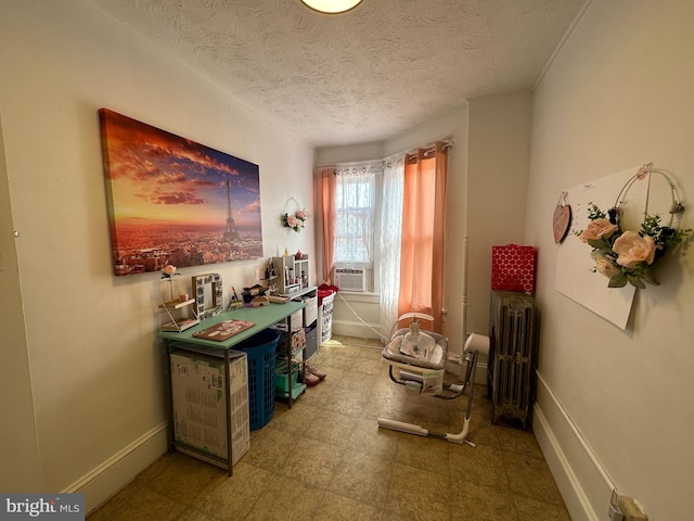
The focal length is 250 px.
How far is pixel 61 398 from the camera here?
1.22 meters

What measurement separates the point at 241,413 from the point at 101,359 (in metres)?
0.81

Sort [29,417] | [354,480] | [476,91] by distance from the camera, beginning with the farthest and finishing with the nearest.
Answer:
[476,91] → [354,480] → [29,417]

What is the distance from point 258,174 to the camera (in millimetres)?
2445

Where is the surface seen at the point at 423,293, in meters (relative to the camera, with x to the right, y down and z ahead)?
(0.88, 0.38, 2.95)

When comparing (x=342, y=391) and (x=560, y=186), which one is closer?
(x=560, y=186)

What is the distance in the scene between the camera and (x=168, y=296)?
1.68 m

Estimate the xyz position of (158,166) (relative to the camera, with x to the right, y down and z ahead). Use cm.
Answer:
(-116, -58, 157)

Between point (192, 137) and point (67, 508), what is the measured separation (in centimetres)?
211

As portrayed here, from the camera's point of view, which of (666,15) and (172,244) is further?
(172,244)

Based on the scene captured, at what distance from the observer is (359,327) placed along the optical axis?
3.57 metres

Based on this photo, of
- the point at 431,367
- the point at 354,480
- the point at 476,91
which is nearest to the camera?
the point at 354,480

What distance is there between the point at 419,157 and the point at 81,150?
8.79ft

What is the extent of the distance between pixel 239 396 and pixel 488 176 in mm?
2648

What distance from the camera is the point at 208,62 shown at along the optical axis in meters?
1.76

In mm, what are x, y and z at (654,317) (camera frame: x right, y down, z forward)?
(1052, 195, 871)

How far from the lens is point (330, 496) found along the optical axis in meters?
1.40

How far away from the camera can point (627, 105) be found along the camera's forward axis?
1031 millimetres

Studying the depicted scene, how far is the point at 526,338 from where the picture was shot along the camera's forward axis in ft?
6.03

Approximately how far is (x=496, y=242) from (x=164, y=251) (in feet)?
8.67

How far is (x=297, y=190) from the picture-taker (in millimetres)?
3146

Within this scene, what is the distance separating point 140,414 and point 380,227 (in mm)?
2813
